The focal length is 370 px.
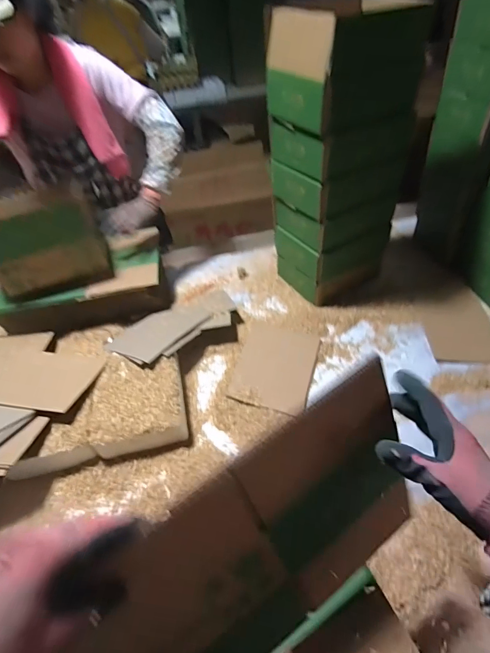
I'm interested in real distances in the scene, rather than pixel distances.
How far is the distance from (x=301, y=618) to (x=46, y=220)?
954 millimetres

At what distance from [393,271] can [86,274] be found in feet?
3.054

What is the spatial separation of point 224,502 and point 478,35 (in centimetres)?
110.1

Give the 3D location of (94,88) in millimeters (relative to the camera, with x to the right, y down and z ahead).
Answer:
(-405, -643, 1010)

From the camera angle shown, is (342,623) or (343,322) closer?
(342,623)

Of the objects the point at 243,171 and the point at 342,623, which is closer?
the point at 342,623

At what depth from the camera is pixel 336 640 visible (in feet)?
1.437

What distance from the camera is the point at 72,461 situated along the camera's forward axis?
734mm

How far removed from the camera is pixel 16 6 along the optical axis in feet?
2.720

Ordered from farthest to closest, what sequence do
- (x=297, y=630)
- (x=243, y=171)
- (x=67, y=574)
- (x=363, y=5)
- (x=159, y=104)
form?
(x=243, y=171), (x=159, y=104), (x=363, y=5), (x=297, y=630), (x=67, y=574)

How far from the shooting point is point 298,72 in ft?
2.382

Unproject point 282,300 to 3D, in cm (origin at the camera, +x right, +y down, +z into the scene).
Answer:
(11.4, -7.8, 110.1)

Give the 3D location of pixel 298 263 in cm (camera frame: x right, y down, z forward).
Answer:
(15.4, -17.8, 104.2)

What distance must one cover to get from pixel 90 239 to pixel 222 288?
401mm

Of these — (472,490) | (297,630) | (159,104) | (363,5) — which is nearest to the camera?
(472,490)

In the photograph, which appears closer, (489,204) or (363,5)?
(363,5)

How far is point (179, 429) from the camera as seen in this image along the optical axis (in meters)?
0.771

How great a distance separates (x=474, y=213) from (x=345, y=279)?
15.51 inches

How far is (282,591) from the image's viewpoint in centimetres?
39.9

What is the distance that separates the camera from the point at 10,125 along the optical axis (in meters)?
1.032

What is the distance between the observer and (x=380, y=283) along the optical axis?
3.645 ft

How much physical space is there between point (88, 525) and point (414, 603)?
1.848 feet

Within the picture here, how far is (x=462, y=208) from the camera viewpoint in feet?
3.348
